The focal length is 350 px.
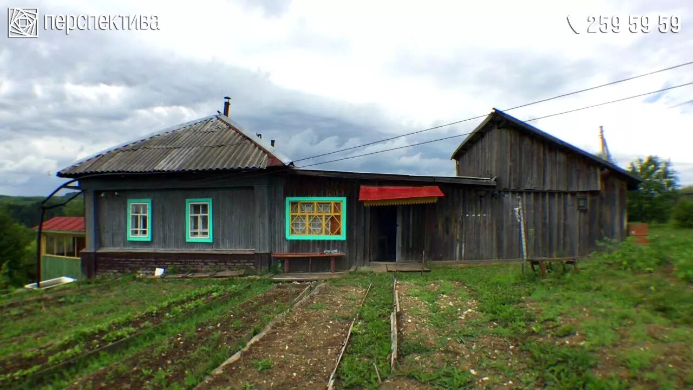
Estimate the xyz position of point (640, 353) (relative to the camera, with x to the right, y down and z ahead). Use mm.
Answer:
(3256, 1752, 3902)

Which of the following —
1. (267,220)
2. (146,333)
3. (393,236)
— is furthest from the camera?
(393,236)

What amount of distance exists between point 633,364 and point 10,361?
8251 mm

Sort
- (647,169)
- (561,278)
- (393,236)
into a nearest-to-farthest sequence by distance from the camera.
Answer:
(561,278)
(393,236)
(647,169)

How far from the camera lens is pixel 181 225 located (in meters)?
12.4

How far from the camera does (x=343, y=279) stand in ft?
33.1

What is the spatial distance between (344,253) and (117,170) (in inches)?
327

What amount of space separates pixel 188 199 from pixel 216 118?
182 inches

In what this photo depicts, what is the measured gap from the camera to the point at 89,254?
1280 centimetres

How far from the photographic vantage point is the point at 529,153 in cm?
1205

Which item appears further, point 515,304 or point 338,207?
point 338,207

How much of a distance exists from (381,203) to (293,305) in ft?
14.2

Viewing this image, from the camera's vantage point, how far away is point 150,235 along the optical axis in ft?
41.3

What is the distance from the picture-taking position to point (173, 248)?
487 inches

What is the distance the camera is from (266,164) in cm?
1103

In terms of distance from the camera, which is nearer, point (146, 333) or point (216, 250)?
point (146, 333)

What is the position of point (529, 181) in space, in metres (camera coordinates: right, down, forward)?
(6.15, -0.46, 11.87)

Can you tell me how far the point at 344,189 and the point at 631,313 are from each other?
8.00 metres

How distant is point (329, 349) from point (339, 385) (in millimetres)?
1054

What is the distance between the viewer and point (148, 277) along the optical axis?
1191 centimetres

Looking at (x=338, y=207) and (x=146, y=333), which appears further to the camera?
(x=338, y=207)

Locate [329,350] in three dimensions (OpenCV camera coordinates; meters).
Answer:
(-0.25, 2.27, 5.14)

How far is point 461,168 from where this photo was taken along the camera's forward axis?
15.8m
